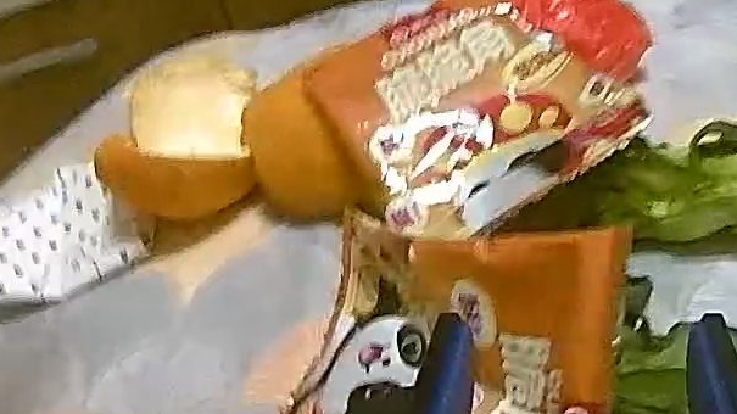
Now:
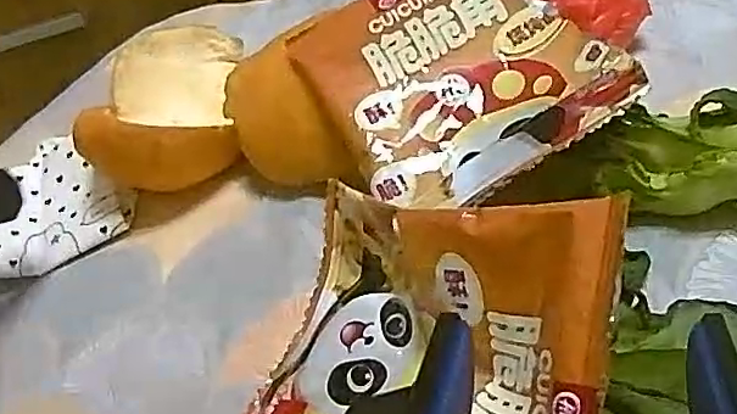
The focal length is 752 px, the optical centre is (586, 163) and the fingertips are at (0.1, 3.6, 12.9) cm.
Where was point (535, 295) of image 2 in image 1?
[544, 318]
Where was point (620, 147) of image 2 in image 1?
[623, 177]
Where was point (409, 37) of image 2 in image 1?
[421, 71]
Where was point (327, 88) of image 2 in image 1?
[341, 120]
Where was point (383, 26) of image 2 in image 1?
[395, 60]
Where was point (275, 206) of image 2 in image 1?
[291, 234]
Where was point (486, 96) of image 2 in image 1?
[495, 128]
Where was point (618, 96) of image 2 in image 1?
[620, 129]
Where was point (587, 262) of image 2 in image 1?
[593, 287]
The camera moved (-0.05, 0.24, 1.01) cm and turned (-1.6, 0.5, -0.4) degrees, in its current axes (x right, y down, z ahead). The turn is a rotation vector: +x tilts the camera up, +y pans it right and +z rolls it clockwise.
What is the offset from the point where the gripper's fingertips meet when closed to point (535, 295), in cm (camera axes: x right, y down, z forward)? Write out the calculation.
Match in image 1: (544, 318)
Lens distortion: small
With the camera's turn undone = (544, 318) rotated by (1.6, -0.5, 0.4) degrees = (537, 296)
Shift in x = 537 - 535 = 2 px, too small to triangulate
Estimated depth ~ 14.2 cm
Right of the camera = (x - centre x) * depth / focal length = (535 - 586) * 14.2 / 752 = -1.0 cm
Down from the camera = (y - centre y) * depth / focal length = (295 - 163) * 14.2 / 752 = 2.5 cm
From the fingertips = (right, down, depth) - fingertips = (-1.0, 2.5, 14.2) - (0.1, 3.6, 12.9) = (-1.1, -1.1, 1.3) cm
Would closing now pinch that exact spot? no
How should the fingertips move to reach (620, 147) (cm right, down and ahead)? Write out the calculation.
Match in image 1: (623, 177)
Lens distortion: small
With the camera's turn undone = (623, 177) rotated by (1.6, -0.5, 0.4) degrees = (616, 156)
Shift in y = 156 - 147 = 9 px, too small to triangulate
Estimated depth ~ 20.9 cm
Right of the camera = (x - centre x) * depth / focal length = (620 - 586) * 20.9 / 752 = 0.9 cm
Down from the camera = (y - centre y) * depth / focal length = (147 - 163) * 20.9 / 752 = -0.4 cm
From the fingertips = (right, down, depth) - fingertips = (0.9, -0.4, 20.9) - (0.1, 3.6, 12.9) = (0.8, -4.0, 8.0) cm
Would closing now pinch that exact spot? no
